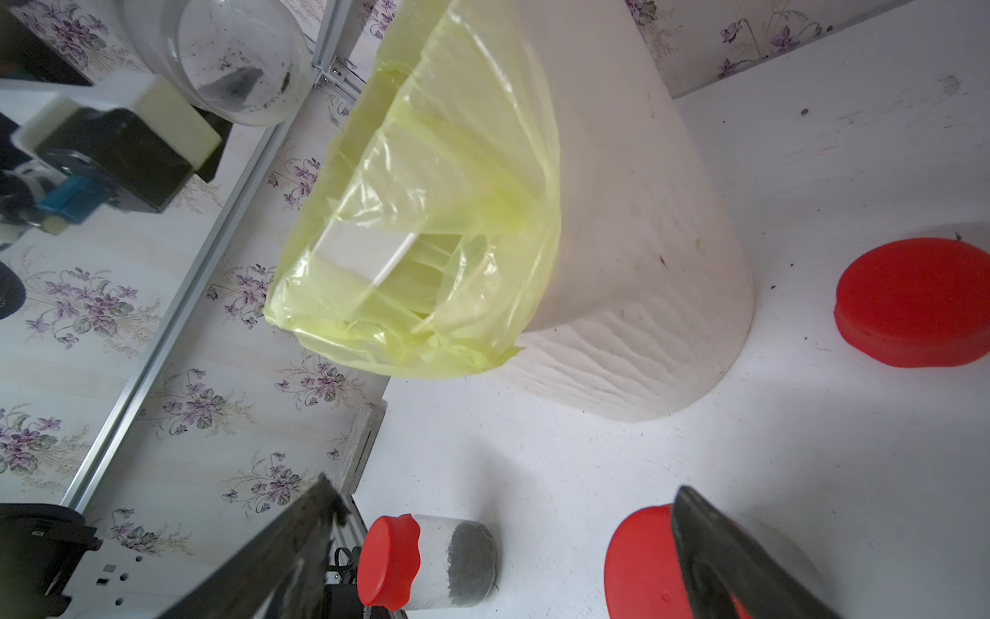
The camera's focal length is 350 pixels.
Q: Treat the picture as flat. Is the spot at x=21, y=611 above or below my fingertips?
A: The spot at x=21, y=611 appears below the fingertips in the picture.
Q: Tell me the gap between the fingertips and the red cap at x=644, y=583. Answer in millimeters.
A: 110 millimeters.
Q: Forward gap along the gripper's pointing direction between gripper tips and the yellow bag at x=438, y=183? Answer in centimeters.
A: About 5.4 centimeters, forward only.
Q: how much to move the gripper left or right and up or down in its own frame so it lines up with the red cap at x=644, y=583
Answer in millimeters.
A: It's 65 millimeters right and 85 millimeters down in the gripper's frame.
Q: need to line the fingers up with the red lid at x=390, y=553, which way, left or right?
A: That's left.
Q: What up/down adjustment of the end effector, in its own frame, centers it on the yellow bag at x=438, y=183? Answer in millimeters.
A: Shift 71 millimeters up.
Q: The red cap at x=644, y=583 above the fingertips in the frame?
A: No.
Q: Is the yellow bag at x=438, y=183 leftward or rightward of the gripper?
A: Left.
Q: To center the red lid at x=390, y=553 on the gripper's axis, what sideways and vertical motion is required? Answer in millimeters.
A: Go 98 millimeters left and 232 millimeters down.
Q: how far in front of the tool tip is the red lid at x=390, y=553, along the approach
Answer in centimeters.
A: Still 12.2 centimeters.
